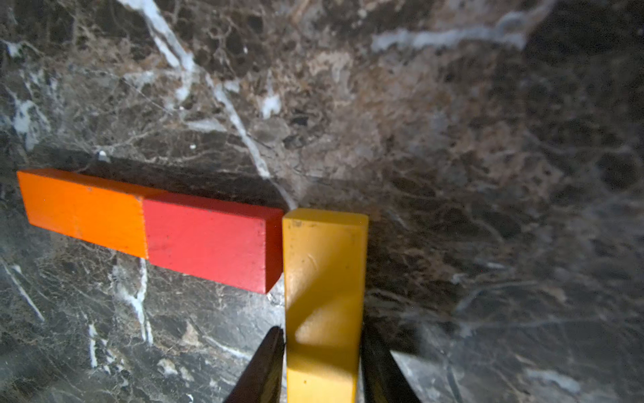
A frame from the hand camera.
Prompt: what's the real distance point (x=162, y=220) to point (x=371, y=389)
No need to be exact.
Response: Approx. 10 centimeters.

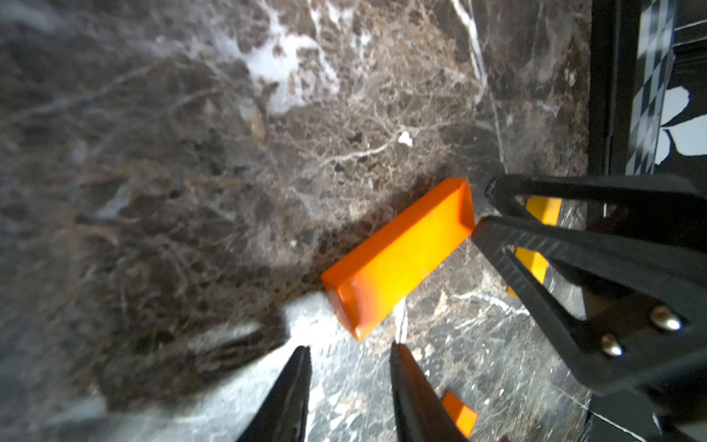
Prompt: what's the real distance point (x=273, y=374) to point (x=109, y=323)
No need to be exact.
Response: Approx. 6 centimeters.

